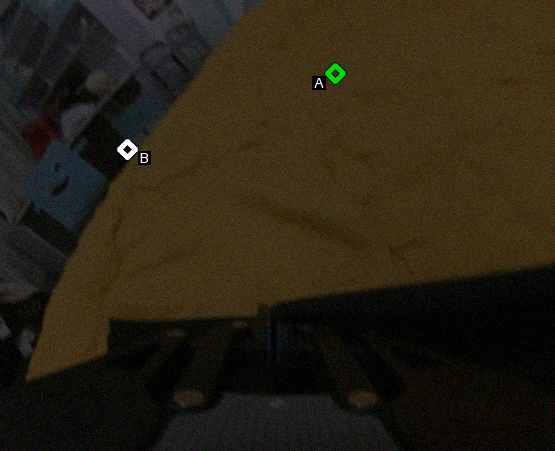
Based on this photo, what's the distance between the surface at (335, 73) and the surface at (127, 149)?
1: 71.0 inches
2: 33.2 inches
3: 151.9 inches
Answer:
1
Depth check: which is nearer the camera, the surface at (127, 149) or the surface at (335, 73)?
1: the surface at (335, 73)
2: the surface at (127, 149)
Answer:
1
